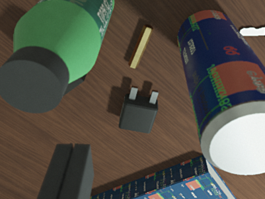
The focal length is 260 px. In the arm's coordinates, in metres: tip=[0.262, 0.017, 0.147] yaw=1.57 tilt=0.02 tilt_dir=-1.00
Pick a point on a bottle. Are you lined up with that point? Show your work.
Bottle: pixel (56, 42)
Going straight down, the gripper lands at: (120, 0)
Gap right in the picture ~ -0.022 m
Gap up in the picture ~ 0.015 m (measured in the arm's xy plane; from this camera angle, the point appears below the landing spot)
Picture right, in the arm's axes = (cos(yaw), sin(yaw)) = (cos(1.57), sin(1.57)) = (0.001, 1.000)
Picture up, in the arm's axes = (-sin(yaw), cos(yaw)) = (-1.000, 0.001)
Move = gap right * picture right + gap up * picture up = -0.022 * (0.001, 1.000) + 0.015 * (-1.000, 0.001) = (-0.015, -0.022) m
Target = tip + move = (0.262, 0.017) + (-0.015, -0.022) = (0.247, -0.005) m
Length of the move = sqrt((-0.015)**2 + (-0.022)**2) = 0.027 m
Lined up (within 0.02 m)? 0.027 >= 0.02, so no
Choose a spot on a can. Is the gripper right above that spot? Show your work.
Can: pixel (235, 98)
Going straight down, the gripper lands at: (120, 0)
Gap right in the picture ~ 0.067 m
Gap up in the picture ~ -0.008 m
Picture right, in the arm's axes = (cos(yaw), sin(yaw)) = (cos(1.57), sin(1.57)) = (0.001, 1.000)
Picture up, in the arm's axes = (-sin(yaw), cos(yaw)) = (-1.000, 0.001)
Move = gap right * picture right + gap up * picture up = 0.067 * (0.001, 1.000) + (-0.008) * (-1.000, 0.001) = (0.008, 0.067) m
Target = tip + move = (0.262, 0.017) + (0.008, 0.067) = (0.270, 0.084) m
Length of the move = sqrt(0.008**2 + 0.067**2) = 0.067 m
Lined up (within 0.02 m)? 0.067 >= 0.02, so no
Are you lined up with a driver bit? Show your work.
Driver bit: pixel (140, 45)
Going straight down, the gripper lands at: (120, 0)
Gap right in the picture ~ 0.018 m
Gap up in the picture ~ -0.040 m
Picture right, in the arm's axes = (cos(yaw), sin(yaw)) = (cos(1.57), sin(1.57)) = (0.001, 1.000)
Picture up, in the arm's axes = (-sin(yaw), cos(yaw)) = (-1.000, 0.001)
Move = gap right * picture right + gap up * picture up = 0.018 * (0.001, 1.000) + (-0.040) * (-1.000, 0.001) = (0.040, 0.018) m
Target = tip + move = (0.262, 0.017) + (0.040, 0.018) = (0.302, 0.035) m
Length of the move = sqrt(0.040**2 + 0.018**2) = 0.044 m
Lined up (within 0.02 m)? 0.044 >= 0.02, so no
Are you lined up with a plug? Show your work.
Plug: pixel (139, 111)
Going straight down, the gripper lands at: (120, 0)
Gap right in the picture ~ 0.017 m
Gap up in the picture ~ -0.112 m
Picture right, in the arm's axes = (cos(yaw), sin(yaw)) = (cos(1.57), sin(1.57)) = (0.001, 1.000)
Picture up, in the arm's axes = (-sin(yaw), cos(yaw)) = (-1.000, 0.001)
Move = gap right * picture right + gap up * picture up = 0.017 * (0.001, 1.000) + (-0.112) * (-1.000, 0.001) = (0.112, 0.017) m
Target = tip + move = (0.262, 0.017) + (0.112, 0.017) = (0.374, 0.034) m
Length of the move = sqrt(0.112**2 + 0.017**2) = 0.113 m
Lined up (within 0.02 m)? 0.113 >= 0.02, so no
